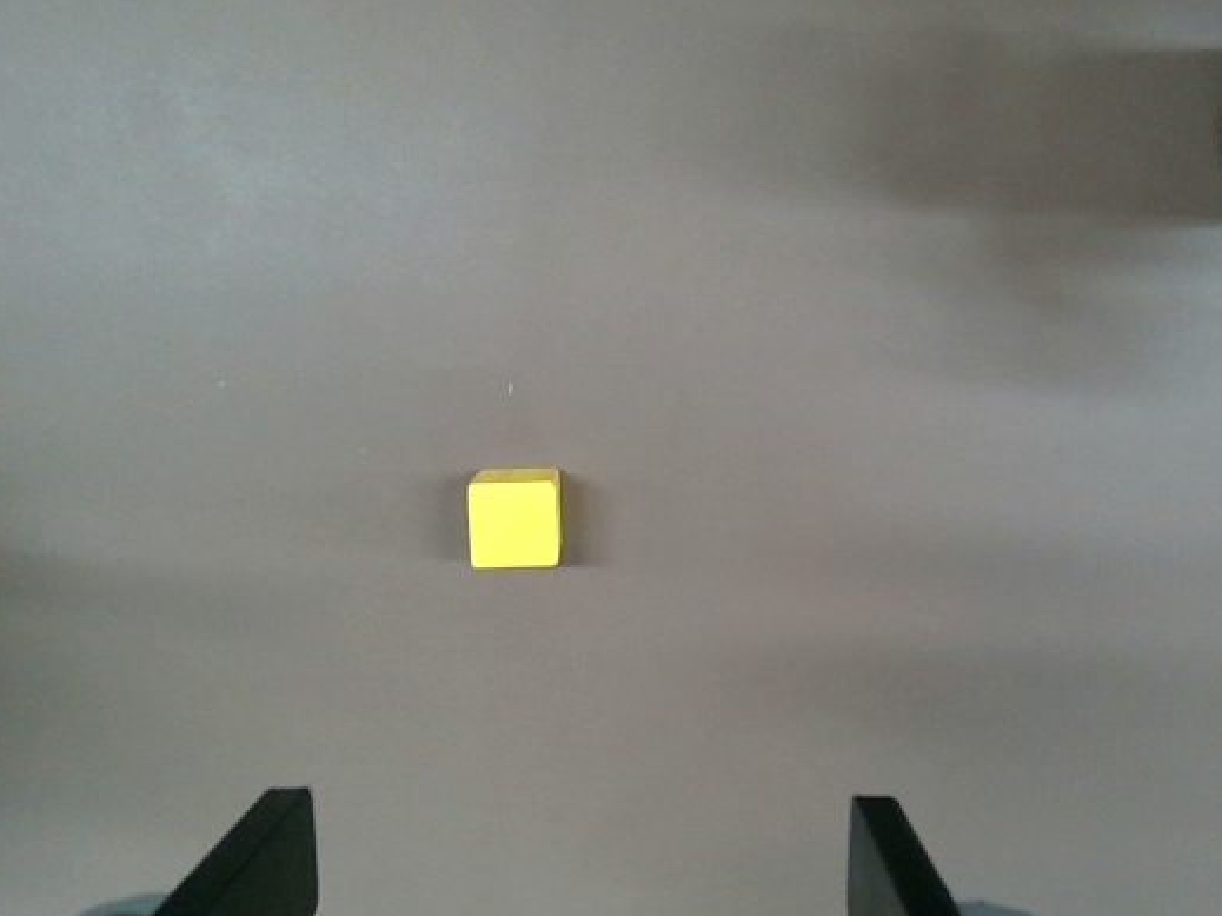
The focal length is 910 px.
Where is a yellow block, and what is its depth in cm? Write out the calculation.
Location: (512, 500)
Edges: (515, 469), (515, 566)
Apparent size = 566 - 469 = 97 px
Physical size ≈ 5.5 cm
Depth = focal length · physical size / apparent size = 910 · 5.5 / 97 = 51.6 cm
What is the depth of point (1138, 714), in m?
0.596
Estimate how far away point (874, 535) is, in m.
0.572
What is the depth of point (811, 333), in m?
0.548
